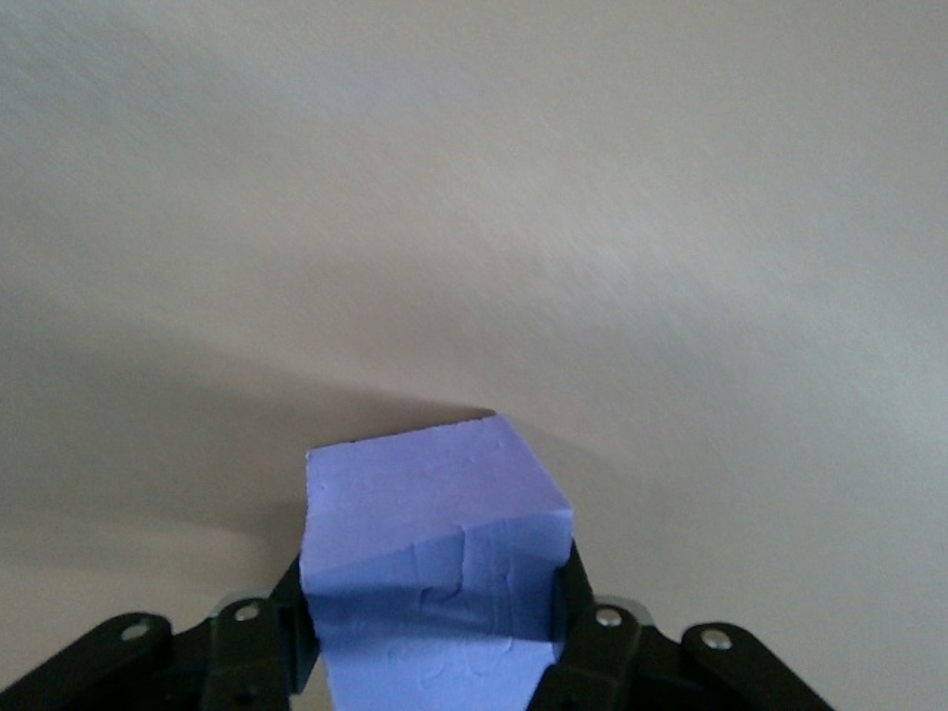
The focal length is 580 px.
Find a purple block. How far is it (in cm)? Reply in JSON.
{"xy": [439, 536], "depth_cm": 12.6}
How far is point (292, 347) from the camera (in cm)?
16.3
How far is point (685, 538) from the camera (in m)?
0.217
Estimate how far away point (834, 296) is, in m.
0.201
